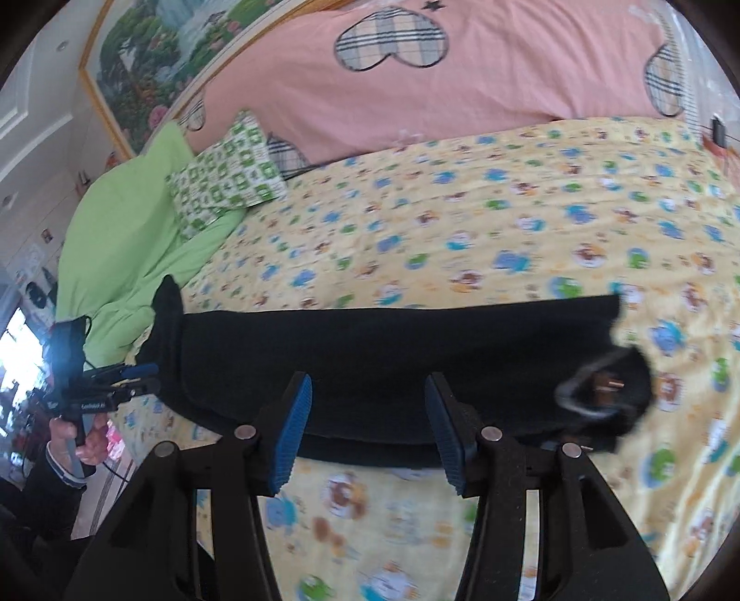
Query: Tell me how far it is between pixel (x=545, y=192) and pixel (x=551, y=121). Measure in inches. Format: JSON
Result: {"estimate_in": 9.3}
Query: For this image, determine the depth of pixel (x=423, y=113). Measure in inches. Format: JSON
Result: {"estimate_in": 17.4}
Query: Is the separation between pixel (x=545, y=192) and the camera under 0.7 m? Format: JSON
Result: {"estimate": true}
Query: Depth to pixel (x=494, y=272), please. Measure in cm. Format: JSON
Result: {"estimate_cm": 23.6}
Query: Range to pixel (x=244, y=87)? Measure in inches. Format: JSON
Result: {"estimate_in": 18.8}
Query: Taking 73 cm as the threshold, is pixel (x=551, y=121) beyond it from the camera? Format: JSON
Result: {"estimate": false}
